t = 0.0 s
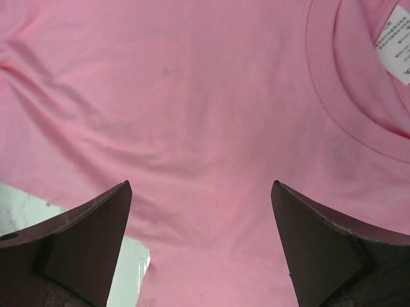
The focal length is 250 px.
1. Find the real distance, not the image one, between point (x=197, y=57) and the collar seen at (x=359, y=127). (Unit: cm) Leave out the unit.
14.8
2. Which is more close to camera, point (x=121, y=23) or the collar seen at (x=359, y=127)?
collar seen at (x=359, y=127)
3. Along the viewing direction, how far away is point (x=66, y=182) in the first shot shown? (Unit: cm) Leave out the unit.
33.9
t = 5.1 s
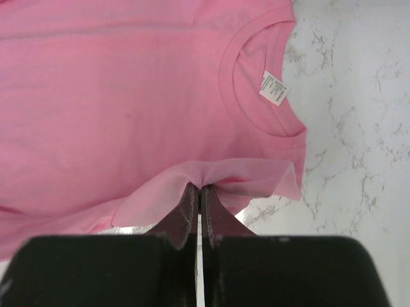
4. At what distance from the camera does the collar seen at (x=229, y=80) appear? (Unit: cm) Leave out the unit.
33.8
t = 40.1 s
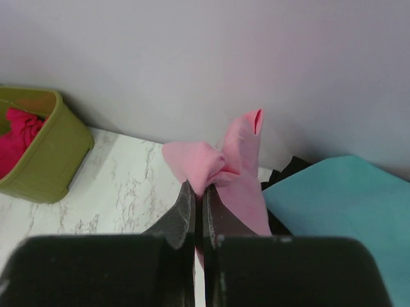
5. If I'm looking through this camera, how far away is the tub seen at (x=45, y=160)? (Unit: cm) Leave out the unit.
56.5
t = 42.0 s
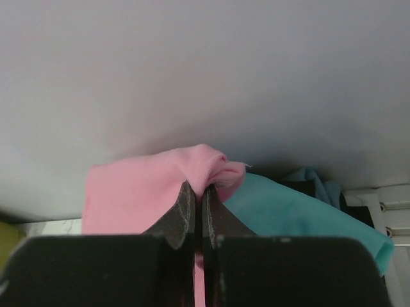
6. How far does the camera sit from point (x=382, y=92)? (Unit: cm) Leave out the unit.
17.6
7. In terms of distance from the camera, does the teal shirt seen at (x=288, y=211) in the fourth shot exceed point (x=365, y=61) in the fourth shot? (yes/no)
yes
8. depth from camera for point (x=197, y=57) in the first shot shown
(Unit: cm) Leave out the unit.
23.2
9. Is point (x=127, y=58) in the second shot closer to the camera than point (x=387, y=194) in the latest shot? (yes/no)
no
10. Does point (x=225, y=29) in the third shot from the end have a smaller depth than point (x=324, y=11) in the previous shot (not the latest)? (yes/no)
no
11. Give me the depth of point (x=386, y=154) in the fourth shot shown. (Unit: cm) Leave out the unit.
24.0
